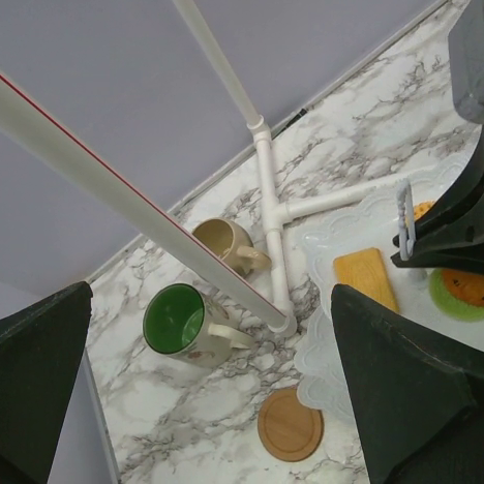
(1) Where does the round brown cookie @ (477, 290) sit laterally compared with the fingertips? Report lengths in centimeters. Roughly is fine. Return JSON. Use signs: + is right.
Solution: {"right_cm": 17}
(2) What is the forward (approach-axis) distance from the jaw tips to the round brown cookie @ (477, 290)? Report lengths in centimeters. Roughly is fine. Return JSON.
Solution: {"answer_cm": 6}
